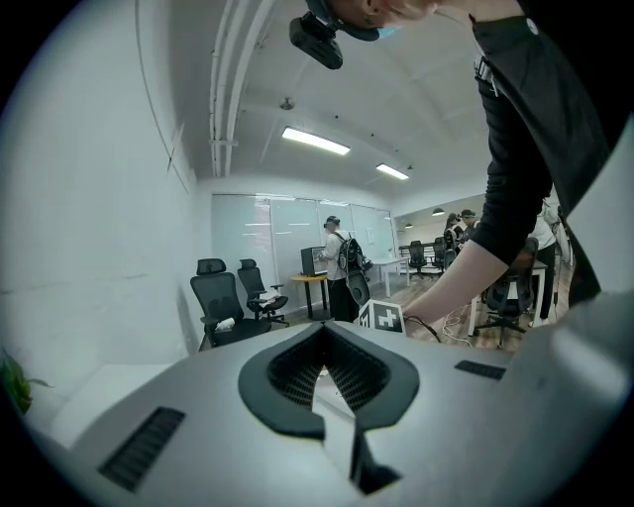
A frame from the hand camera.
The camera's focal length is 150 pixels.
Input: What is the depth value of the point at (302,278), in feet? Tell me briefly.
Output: Roughly 8.0 feet from the viewpoint.
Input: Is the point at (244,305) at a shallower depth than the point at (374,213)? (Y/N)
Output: Y
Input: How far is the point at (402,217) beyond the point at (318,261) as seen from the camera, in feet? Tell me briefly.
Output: 7.3 feet, approximately.
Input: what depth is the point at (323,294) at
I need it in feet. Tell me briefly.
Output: The point at (323,294) sits about 9.6 feet away.
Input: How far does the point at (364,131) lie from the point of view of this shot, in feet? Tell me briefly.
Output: Around 9.0 feet.
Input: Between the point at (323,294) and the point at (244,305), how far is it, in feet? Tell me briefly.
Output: 4.9 feet or so.
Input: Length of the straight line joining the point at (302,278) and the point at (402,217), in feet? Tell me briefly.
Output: ~13.9 feet
